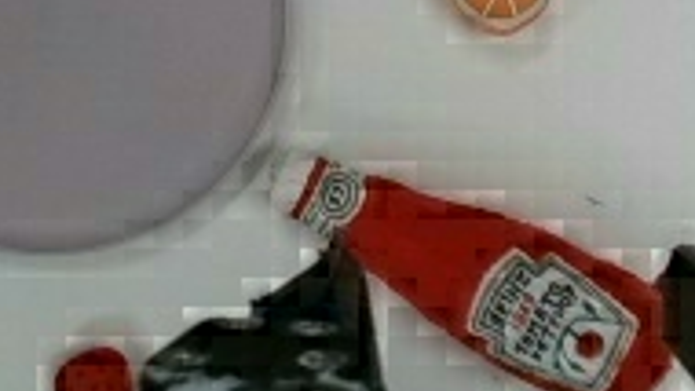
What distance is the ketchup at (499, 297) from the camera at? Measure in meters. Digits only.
0.566
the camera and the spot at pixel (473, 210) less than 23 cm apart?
No.
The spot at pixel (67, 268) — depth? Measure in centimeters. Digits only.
59.6
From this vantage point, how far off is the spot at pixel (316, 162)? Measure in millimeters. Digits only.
588
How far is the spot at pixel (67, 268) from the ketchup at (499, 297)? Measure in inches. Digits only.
8.9
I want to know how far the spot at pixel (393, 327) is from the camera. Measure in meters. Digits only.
0.613
